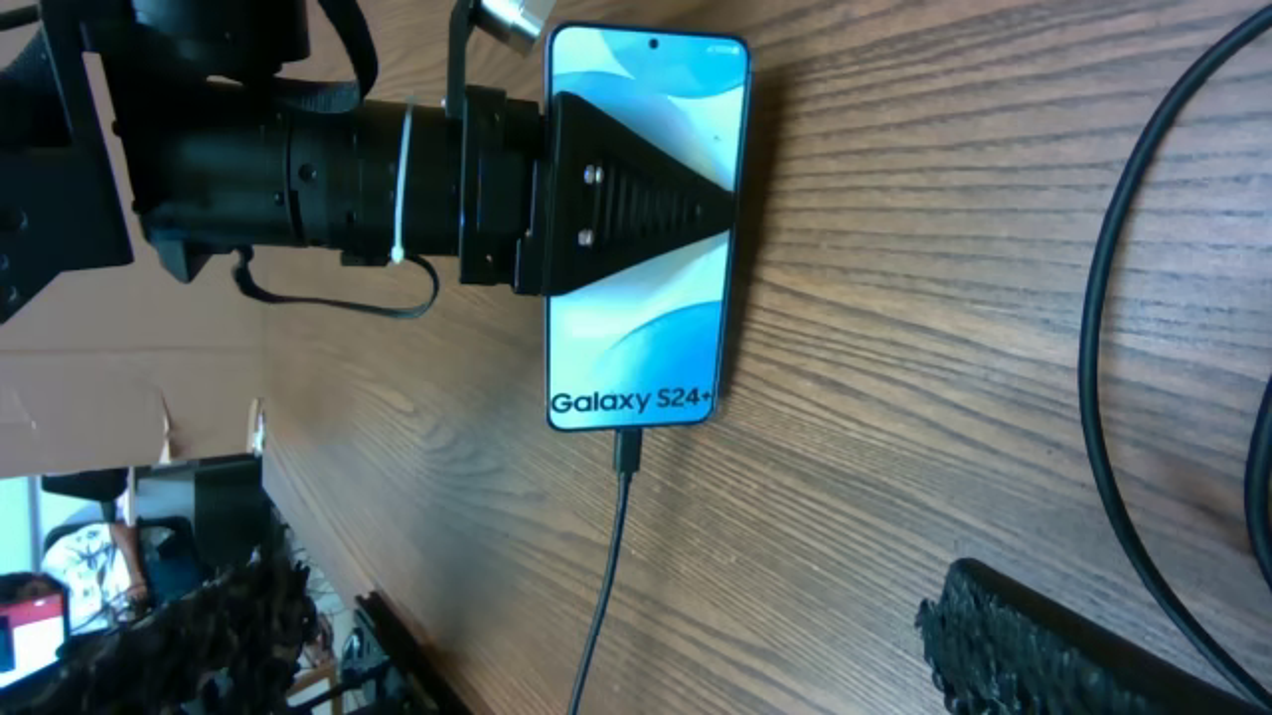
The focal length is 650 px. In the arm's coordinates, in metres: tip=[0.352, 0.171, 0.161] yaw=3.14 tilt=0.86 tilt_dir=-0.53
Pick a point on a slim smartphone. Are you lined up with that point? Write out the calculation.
Slim smartphone: pixel (638, 324)
Going straight down, the gripper lands at: (993, 446)
Gap right in the picture ≈ -0.122 m
Gap up in the picture ≈ 0.041 m
Picture right, in the arm's axes = (cos(yaw), sin(yaw)) = (cos(3.14), sin(3.14)) = (-1.000, 0.002)
Picture up, in the arm's axes = (-sin(yaw), cos(yaw)) = (-0.002, -1.000)
Move = gap right × picture right + gap up × picture up = -0.122 × (-1.000, 0.002) + 0.041 × (-0.002, -1.000) = (0.122, -0.041) m
Target = tip + move = (0.352, 0.171) + (0.122, -0.041) = (0.474, 0.130) m
Length of the move = √(0.122² + (-0.041)²) = 0.129 m
Lined up (within 0.02 m)? 0.129 ≥ 0.02, so no
